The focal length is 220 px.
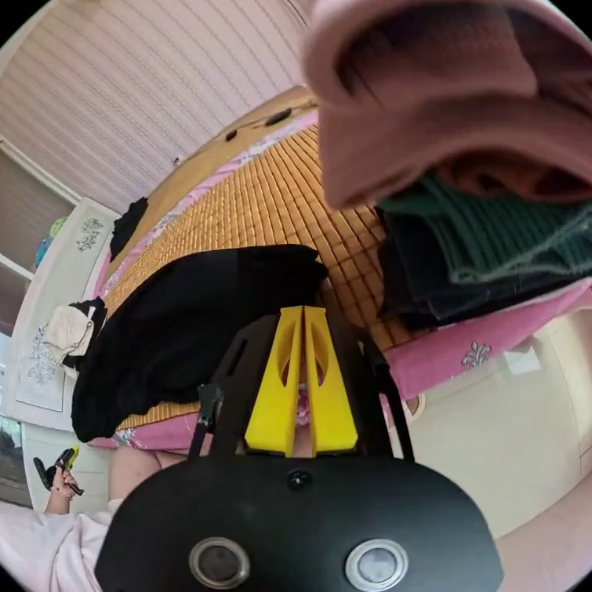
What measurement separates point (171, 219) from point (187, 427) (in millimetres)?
841

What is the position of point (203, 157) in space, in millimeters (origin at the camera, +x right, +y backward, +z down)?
(-545, -1087, -813)

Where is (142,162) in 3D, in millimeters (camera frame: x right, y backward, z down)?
(-1210, -1303, -1059)

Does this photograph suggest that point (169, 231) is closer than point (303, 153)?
No

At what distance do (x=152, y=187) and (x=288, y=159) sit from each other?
5.178ft

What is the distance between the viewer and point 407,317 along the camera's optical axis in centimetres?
23.7

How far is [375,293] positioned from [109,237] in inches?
79.74

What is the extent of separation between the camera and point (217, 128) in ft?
4.218

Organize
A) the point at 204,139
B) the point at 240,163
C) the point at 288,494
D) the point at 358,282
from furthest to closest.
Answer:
the point at 204,139 > the point at 240,163 > the point at 358,282 > the point at 288,494

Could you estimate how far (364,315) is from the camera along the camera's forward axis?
0.916 feet

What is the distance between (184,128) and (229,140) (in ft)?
2.030

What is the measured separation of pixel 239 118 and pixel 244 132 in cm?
53.4

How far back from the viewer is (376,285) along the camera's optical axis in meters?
0.288

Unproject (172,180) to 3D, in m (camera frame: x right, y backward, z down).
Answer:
(-0.842, -1.247, -0.789)

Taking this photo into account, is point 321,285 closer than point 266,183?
Yes

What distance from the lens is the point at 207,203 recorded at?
0.704 m

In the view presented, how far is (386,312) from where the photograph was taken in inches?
9.79

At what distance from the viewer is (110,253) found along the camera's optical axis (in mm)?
1290

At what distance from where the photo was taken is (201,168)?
987 mm

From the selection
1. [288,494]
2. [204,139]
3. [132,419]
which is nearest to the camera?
[288,494]

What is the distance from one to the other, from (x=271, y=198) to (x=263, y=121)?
29.78 inches

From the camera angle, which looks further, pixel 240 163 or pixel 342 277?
pixel 240 163

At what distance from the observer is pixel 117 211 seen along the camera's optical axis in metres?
1.518
